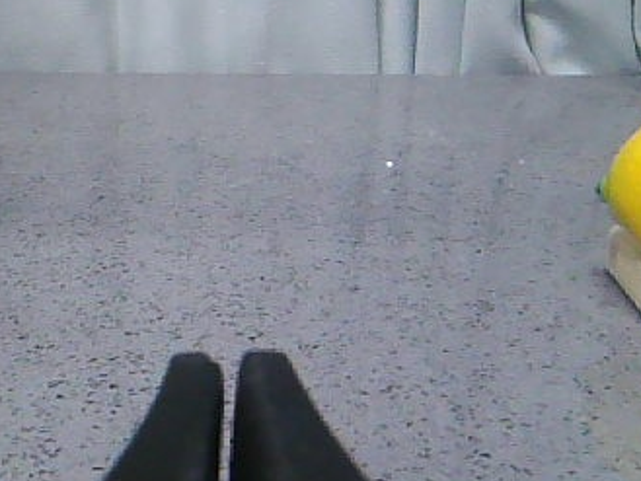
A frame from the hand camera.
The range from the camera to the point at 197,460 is 0.09 m.
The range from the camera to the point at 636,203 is 0.35 m.
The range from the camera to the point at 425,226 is 0.45 m.
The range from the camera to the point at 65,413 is 0.30 m.
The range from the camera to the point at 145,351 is 0.34 m.
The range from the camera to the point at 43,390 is 0.31 m.
